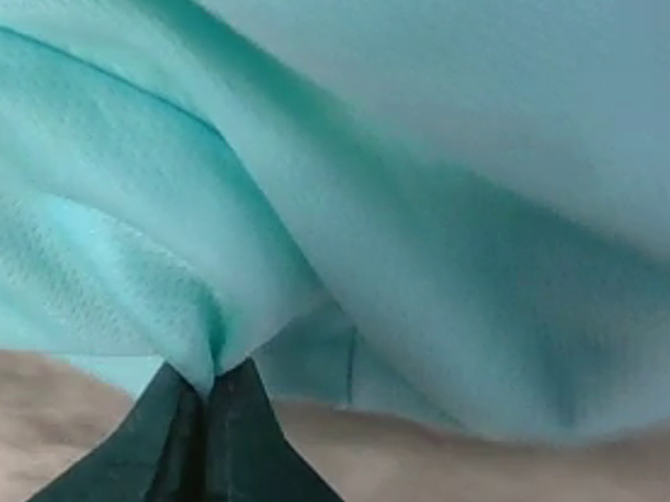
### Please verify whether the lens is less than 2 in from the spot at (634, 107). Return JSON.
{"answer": false}

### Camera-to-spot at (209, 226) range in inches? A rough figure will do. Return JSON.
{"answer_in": 5}

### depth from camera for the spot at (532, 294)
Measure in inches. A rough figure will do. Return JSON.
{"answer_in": 6}

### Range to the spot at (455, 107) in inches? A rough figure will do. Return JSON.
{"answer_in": 5}

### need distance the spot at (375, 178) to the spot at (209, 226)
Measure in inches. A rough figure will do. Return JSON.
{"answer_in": 1}

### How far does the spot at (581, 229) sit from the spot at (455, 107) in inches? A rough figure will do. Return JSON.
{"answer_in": 1}

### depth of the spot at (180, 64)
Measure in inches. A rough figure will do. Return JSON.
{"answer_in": 5}

